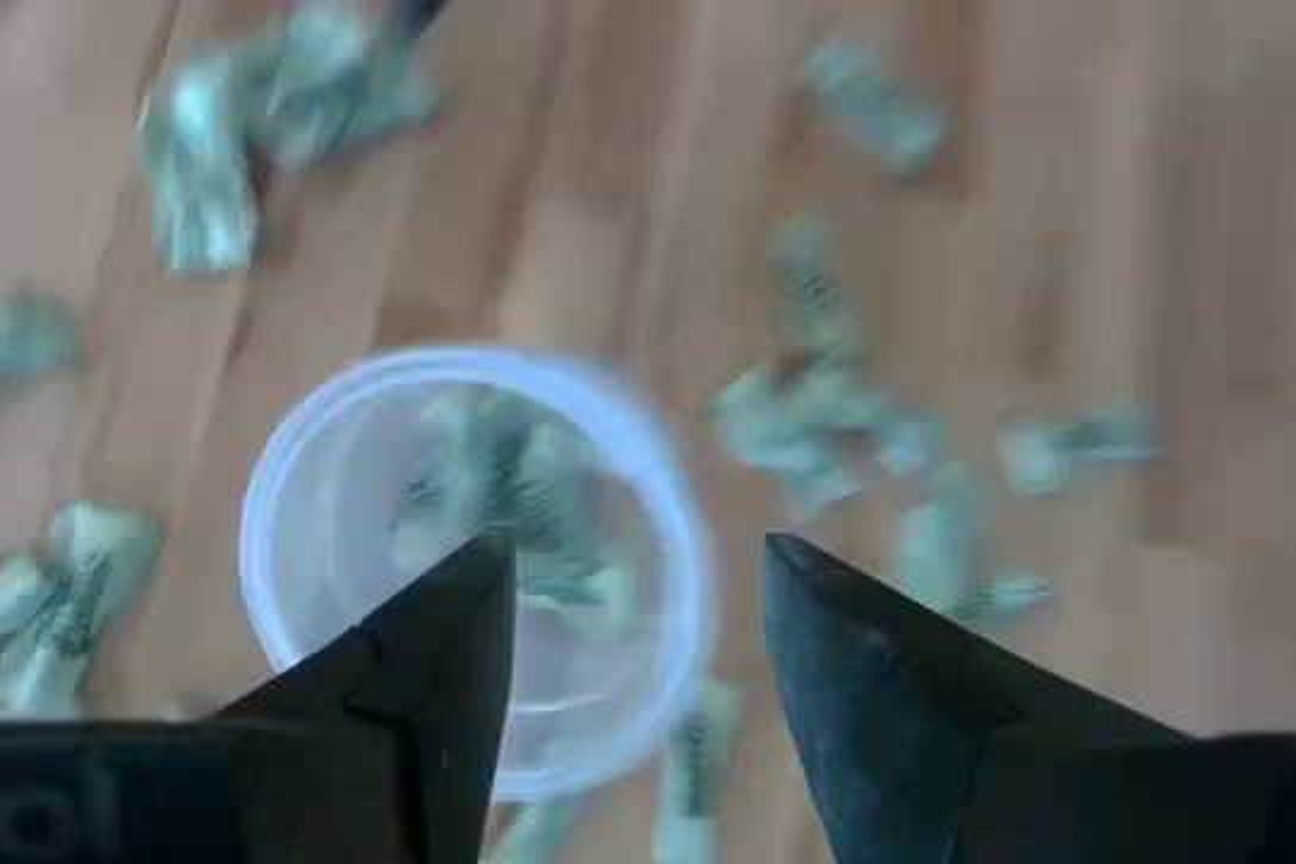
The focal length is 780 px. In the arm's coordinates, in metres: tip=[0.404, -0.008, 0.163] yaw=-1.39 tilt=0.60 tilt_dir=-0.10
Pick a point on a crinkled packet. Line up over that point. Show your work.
Crinkled packet: pixel (10, 337)
Where the gripper would land: (522, 598)
Offset right in the picture ≈ -0.165 m
Offset up in the picture ≈ 0.079 m
Picture right, in the arm's axes = (cos(yaw), sin(yaw)) = (cos(-1.39), sin(-1.39)) = (0.180, -0.984)
Picture up, in the arm's axes = (-sin(yaw), cos(yaw)) = (0.984, 0.180)
Move = offset right × picture right + offset up × picture up = -0.165 × (0.180, -0.984) + 0.079 × (0.984, 0.180) = (0.048, 0.177) m
Goal = tip + move = (0.404, -0.008) + (0.048, 0.177) = (0.452, 0.169) m
Distance to move = √(0.048² + 0.177²) = 0.183 m
Already lined up (within 0.02 m)? 0.183 ≥ 0.02, so no
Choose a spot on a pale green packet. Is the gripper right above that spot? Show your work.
Pale green packet: pixel (694, 759)
Where the gripper would land: (522, 598)
Offset right in the picture ≈ 0.060 m
Offset up in the picture ≈ -0.054 m
Picture right, in the arm's axes = (cos(yaw), sin(yaw)) = (cos(-1.39), sin(-1.39)) = (0.180, -0.984)
Picture up, in the arm's axes = (-sin(yaw), cos(yaw)) = (0.984, 0.180)
Move = offset right × picture right + offset up × picture up = 0.060 × (0.180, -0.984) + (-0.054) × (0.984, 0.180) = (-0.042, -0.069) m
Goal = tip + move = (0.404, -0.008) + (-0.042, -0.069) = (0.362, -0.077) m
Distance to move = √((-0.042)² + (-0.069)²) = 0.081 m
Lined up (within 0.02 m)? 0.081 ≥ 0.02, so no
